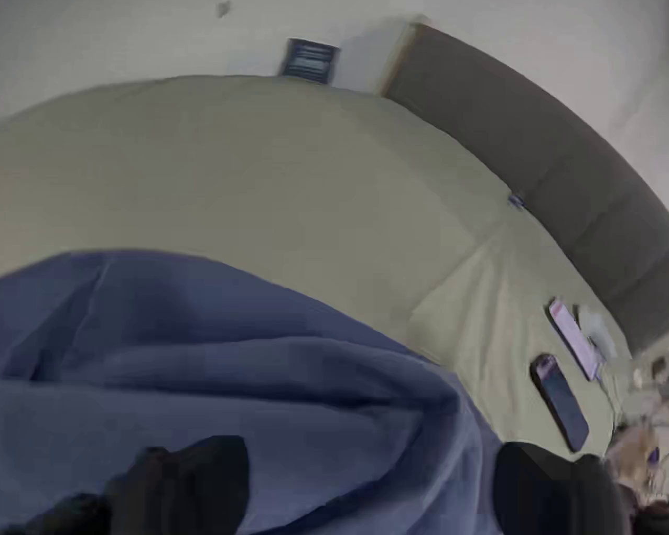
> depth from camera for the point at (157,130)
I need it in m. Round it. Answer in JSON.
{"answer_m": 0.33}
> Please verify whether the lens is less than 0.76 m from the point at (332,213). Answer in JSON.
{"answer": true}
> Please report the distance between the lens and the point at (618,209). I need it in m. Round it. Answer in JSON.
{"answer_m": 0.47}
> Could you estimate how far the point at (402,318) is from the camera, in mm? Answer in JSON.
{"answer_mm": 269}
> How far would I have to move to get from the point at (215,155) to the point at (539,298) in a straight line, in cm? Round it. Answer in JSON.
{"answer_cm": 50}
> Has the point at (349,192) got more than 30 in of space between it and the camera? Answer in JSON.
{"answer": false}
